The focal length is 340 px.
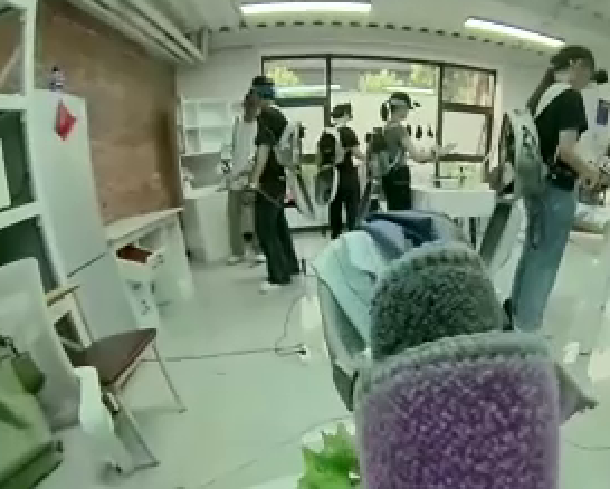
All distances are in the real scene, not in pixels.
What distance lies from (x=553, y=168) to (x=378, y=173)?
1673 millimetres

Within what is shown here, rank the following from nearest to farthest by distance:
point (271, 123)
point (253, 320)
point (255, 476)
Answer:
point (255, 476) → point (253, 320) → point (271, 123)

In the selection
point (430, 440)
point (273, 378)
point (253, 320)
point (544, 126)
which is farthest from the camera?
point (253, 320)

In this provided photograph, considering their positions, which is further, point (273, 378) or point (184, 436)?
point (273, 378)

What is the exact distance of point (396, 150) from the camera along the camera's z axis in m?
2.829

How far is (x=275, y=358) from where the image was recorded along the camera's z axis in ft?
6.292

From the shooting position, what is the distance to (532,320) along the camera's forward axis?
5.222ft

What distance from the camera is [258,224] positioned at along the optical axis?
3.182 m

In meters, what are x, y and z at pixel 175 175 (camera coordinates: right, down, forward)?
(-1.636, -0.896, 4.712)

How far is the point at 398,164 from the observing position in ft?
9.392

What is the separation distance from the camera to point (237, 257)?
4.441 m

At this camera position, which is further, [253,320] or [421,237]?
[253,320]

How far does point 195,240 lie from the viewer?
463.5cm

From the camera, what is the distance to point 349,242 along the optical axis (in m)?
0.845

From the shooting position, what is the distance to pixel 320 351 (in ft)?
6.229

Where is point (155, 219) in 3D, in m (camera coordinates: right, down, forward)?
(-1.184, -0.228, 2.934)

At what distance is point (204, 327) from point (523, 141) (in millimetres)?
2288

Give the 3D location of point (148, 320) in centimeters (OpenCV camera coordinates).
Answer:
(-113.6, 47.5, 253.0)

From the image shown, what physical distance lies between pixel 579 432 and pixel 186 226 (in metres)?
4.717

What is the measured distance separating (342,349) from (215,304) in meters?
2.459

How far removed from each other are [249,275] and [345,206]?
1294 millimetres

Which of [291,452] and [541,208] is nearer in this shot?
[291,452]

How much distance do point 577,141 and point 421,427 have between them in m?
1.724
